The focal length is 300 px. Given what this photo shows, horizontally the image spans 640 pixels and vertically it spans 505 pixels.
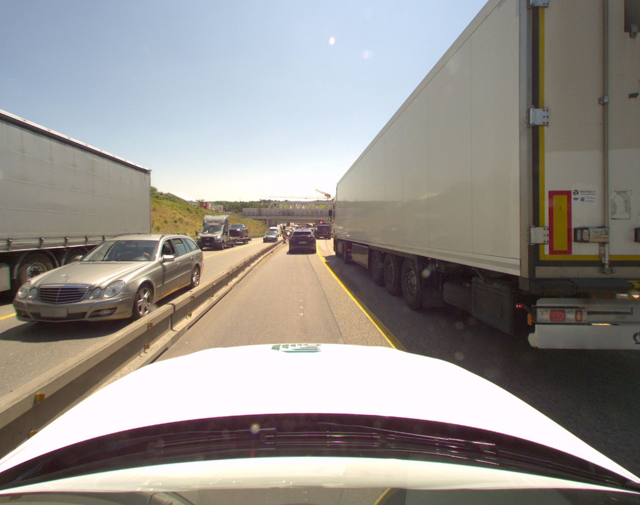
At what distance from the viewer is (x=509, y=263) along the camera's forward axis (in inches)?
123

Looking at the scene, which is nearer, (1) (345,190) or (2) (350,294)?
(2) (350,294)

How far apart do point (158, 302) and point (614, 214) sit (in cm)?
636

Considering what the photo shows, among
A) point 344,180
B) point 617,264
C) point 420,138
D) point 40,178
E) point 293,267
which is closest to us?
point 617,264

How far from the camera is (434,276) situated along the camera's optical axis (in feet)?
16.4

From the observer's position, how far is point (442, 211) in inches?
173

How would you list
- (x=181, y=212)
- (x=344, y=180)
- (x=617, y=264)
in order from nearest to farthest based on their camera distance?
(x=617, y=264) < (x=344, y=180) < (x=181, y=212)

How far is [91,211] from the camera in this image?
27.1 feet

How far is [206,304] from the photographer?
574cm

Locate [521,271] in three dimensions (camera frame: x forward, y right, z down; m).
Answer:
(3.00, 1.83, 0.16)

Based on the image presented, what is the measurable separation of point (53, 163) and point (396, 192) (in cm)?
824

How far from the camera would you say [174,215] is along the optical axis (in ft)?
148

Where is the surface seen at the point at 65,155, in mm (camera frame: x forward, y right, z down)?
(7244, -6697, -2504)

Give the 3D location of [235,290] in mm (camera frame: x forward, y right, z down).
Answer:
(7705, -2186, 954)

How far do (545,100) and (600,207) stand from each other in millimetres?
938

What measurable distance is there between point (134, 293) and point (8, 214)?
363cm

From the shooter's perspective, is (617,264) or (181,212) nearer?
(617,264)

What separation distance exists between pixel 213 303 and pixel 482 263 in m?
4.83

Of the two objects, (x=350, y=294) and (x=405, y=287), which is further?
(x=350, y=294)

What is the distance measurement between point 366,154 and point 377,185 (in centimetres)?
167

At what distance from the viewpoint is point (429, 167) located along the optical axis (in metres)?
4.71

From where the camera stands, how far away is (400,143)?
6.05 m

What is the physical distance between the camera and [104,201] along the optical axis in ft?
28.9
